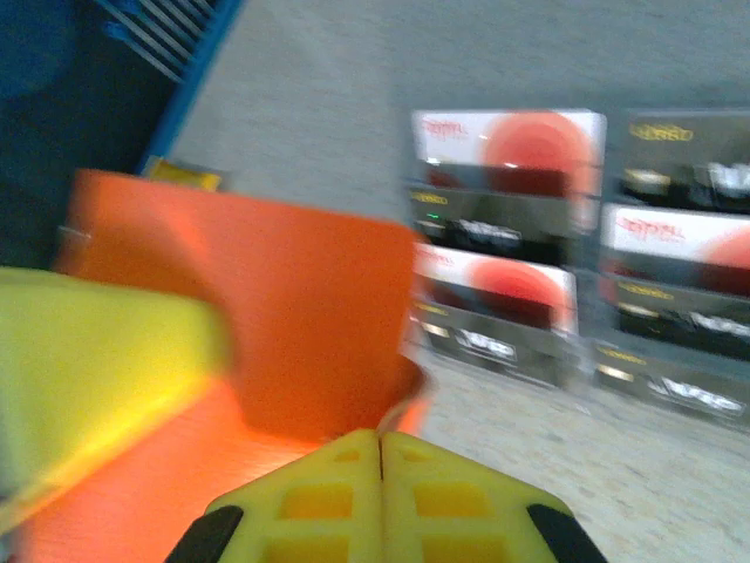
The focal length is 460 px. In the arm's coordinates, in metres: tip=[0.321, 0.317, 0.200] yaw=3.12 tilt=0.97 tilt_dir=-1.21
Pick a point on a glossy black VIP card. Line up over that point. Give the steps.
Glossy black VIP card: at (686, 157)
Spot straight below the gripper: (553, 473)
Error right in the picture ≈ 0.081 m
Error up in the picture ≈ 0.104 m
Picture right, in the arm's axes = (cos(yaw), sin(yaw)) = (cos(3.12), sin(3.12)) = (-1.000, 0.022)
Picture up, in the arm's axes = (-sin(yaw), cos(yaw)) = (-0.022, -1.000)
Move = error right * picture right + error up * picture up = 0.081 * (-1.000, 0.022) + 0.104 * (-0.022, -1.000) = (-0.083, -0.102) m
New position = tip + move = (0.321, 0.317) + (-0.083, -0.102) = (0.238, 0.215) m
Distance to move = sqrt((-0.083)^2 + (-0.102)^2) = 0.132 m
Lined up to begin with (within 0.02 m)? 0.132 >= 0.02, so no
